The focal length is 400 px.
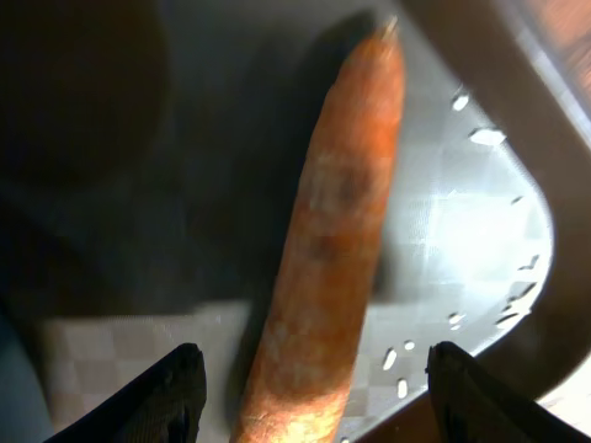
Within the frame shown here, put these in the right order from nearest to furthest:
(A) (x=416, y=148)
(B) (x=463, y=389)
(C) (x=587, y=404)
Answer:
1. (B) (x=463, y=389)
2. (A) (x=416, y=148)
3. (C) (x=587, y=404)

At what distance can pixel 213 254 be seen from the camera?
0.342ft

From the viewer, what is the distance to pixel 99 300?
0.109 meters

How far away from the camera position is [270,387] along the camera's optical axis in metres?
0.095

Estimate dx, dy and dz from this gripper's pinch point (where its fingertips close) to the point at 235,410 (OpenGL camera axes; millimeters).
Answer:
(-22, -25, -30)

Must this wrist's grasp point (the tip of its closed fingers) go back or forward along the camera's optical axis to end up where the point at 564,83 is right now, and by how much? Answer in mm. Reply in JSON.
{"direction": "back", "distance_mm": 20}

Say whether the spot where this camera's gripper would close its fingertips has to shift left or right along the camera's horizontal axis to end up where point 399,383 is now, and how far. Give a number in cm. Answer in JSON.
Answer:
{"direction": "right", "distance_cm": 2.9}

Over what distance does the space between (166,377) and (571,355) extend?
0.103 meters

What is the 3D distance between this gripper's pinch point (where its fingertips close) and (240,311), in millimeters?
26

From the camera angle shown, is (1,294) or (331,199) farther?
(1,294)

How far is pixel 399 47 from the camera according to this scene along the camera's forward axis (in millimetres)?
86

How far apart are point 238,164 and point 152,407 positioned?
0.054m

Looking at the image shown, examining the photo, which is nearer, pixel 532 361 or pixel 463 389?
pixel 463 389

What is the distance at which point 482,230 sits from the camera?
0.103m

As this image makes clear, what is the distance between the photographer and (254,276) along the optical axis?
107 millimetres

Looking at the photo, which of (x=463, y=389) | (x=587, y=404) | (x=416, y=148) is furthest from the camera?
(x=587, y=404)

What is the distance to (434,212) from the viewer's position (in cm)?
10.1

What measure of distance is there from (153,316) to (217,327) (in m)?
0.018

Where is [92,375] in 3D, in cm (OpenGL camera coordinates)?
(-5.9, -4.5, -11.9)

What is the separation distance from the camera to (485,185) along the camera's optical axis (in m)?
0.098

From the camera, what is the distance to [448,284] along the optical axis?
0.109 metres

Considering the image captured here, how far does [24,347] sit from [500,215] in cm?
13.5

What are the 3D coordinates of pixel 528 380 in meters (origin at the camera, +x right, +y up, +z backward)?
(0.066, -0.045, -0.109)

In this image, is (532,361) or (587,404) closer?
(532,361)

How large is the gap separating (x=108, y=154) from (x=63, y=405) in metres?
0.081

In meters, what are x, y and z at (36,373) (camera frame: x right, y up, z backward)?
(-0.074, -0.044, -0.117)
